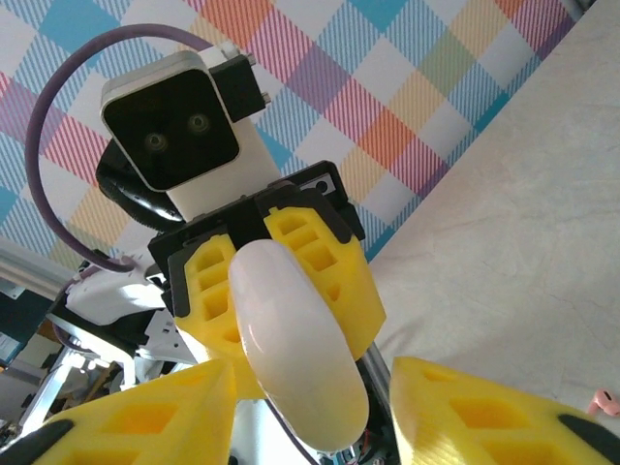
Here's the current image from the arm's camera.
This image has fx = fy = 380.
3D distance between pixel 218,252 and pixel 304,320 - 3 inches
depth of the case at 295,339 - 3 inches
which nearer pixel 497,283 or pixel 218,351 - pixel 218,351
